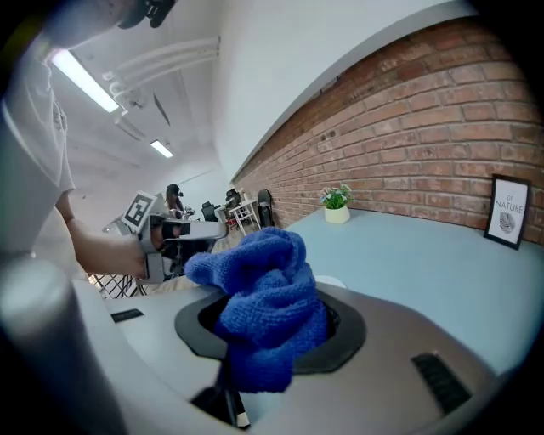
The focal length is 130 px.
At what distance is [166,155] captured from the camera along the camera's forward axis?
9.514 ft

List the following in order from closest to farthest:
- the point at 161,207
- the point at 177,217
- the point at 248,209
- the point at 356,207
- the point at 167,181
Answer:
1. the point at 161,207
2. the point at 177,217
3. the point at 356,207
4. the point at 248,209
5. the point at 167,181

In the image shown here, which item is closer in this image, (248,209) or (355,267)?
(355,267)

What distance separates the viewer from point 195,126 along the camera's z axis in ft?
8.74

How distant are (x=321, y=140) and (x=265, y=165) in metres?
0.93

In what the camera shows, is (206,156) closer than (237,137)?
No

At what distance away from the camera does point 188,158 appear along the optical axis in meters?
3.81

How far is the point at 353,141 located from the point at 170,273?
2.631ft

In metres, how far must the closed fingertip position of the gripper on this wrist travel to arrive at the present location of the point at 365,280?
0.34

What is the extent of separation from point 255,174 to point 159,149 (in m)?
2.73

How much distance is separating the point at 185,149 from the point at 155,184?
1641mm

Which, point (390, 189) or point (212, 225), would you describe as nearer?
point (212, 225)

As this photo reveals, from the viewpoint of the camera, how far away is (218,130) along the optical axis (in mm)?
2402

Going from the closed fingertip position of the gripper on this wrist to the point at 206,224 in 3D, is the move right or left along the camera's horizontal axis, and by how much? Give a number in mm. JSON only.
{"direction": "left", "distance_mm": 99}

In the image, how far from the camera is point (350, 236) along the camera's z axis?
485mm

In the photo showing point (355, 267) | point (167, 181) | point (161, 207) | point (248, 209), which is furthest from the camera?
point (167, 181)

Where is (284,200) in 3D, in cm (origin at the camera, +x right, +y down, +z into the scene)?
(14.2, -18.2, 148.8)

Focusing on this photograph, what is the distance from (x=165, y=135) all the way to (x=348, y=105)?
385.0 cm

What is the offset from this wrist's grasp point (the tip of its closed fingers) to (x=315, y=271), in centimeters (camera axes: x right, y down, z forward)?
(15.2, 13.0, 29.1)

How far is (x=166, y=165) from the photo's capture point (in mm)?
3546

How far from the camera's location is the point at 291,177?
113.1 centimetres

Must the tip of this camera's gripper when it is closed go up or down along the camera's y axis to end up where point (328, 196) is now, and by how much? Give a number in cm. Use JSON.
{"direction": "up", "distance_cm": 15.2}

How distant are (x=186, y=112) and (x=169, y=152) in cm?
137.7

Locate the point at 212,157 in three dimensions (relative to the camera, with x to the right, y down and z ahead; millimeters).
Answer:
(-2141, -2104, 4122)

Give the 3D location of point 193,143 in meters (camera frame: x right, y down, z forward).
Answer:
(-2.597, -2.424, 3.528)

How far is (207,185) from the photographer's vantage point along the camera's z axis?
4.21 metres

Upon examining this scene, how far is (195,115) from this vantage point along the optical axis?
225.2cm
